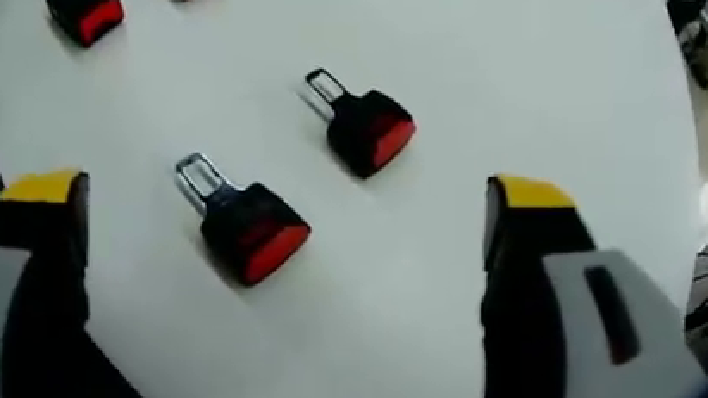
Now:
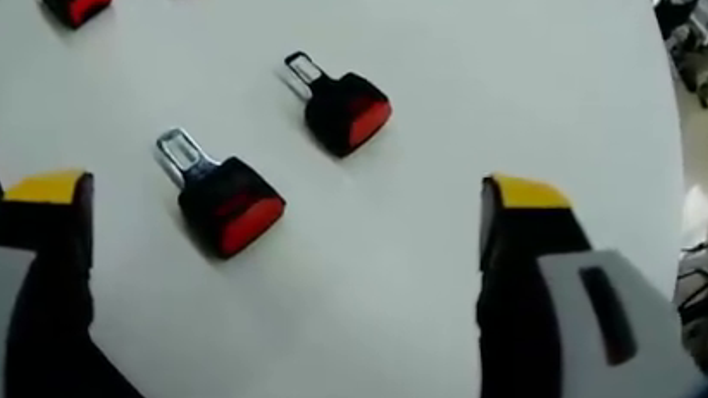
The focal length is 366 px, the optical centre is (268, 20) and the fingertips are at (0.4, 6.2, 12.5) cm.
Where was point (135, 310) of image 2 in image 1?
[147, 323]
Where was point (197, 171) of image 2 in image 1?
[219, 197]
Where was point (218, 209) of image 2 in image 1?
[242, 238]
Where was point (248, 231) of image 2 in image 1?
[273, 259]
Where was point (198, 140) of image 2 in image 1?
[219, 165]
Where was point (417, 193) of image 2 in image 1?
[440, 210]
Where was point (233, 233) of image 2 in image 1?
[258, 261]
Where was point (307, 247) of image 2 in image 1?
[330, 268]
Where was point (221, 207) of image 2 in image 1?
[245, 235]
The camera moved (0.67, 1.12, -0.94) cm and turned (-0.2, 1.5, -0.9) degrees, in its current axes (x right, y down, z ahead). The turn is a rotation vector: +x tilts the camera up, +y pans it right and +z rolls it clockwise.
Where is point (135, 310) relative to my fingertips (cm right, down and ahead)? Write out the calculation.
Match in image 1: (147, 323)
Lens distortion: too large to triangulate
Depth by eye ≈ 14.5 cm
Right of the camera ≈ -7.4 cm
Down from the camera ≈ 16.2 cm
From the fingertips = (right, down, depth) - fingertips = (-7.4, 16.2, 14.5) - (0.4, 6.2, 12.5) = (-7.8, 10.0, 2.0) cm
Is that point where the fingertips would close? no
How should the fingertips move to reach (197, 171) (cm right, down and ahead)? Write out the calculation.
Match in image 1: (219, 197)
Lens distortion: too large to triangulate
Depth by eye ≈ 21.0 cm
Right of the camera ≈ -4.4 cm
Down from the camera ≈ 9.4 cm
From the fingertips = (right, down, depth) - fingertips = (-4.4, 9.4, 21.0) - (0.4, 6.2, 12.5) = (-4.8, 3.2, 8.5) cm
Is that point where the fingertips would close? no
